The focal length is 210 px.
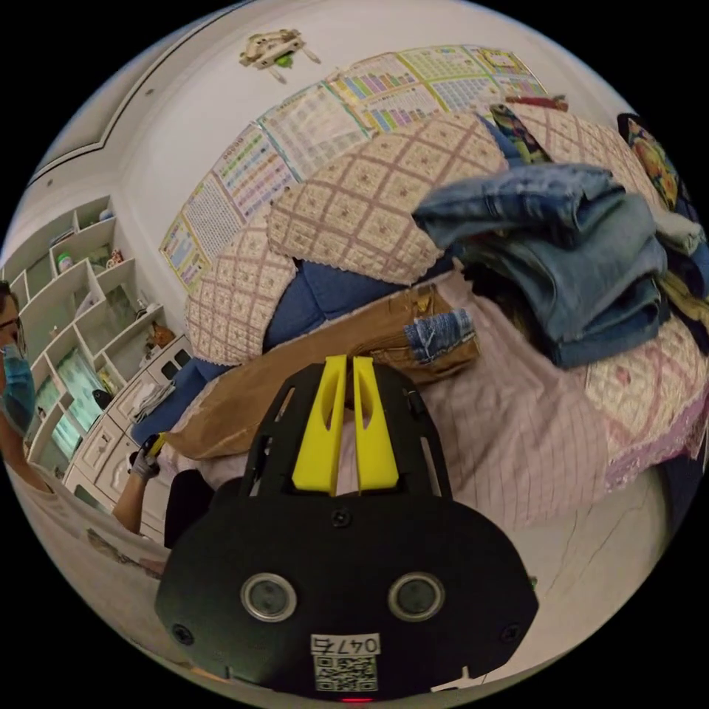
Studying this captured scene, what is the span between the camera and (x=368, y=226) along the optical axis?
2.154ft

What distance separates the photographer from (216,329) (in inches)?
41.54

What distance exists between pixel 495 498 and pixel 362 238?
0.795m

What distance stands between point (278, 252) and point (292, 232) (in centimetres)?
11.5

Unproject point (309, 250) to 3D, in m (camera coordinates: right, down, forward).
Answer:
(-0.202, -0.461, 0.788)

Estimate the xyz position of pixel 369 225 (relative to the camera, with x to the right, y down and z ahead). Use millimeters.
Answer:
(45, -485, 655)

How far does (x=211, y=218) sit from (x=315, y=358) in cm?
151.6

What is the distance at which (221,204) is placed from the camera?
1052 millimetres

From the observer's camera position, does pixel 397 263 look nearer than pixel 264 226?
Yes

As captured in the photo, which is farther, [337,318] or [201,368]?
[201,368]

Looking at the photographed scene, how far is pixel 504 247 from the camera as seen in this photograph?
23.6 cm

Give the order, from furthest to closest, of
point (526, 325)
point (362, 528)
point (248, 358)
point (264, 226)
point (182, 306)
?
point (182, 306) > point (248, 358) > point (264, 226) > point (526, 325) > point (362, 528)

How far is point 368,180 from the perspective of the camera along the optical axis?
60.3 cm

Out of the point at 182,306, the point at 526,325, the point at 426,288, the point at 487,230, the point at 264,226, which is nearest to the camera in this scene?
the point at 487,230

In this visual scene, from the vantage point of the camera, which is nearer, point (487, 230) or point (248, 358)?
point (487, 230)

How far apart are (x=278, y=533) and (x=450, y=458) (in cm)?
27.3

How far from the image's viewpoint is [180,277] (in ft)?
4.757

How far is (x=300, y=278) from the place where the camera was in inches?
34.99

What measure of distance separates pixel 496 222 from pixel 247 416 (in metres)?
0.733

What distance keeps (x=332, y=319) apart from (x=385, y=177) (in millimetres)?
629

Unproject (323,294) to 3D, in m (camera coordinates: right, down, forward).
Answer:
(-0.145, -0.282, 0.849)

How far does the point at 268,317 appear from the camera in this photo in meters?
0.903

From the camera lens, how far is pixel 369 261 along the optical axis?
2.271 ft
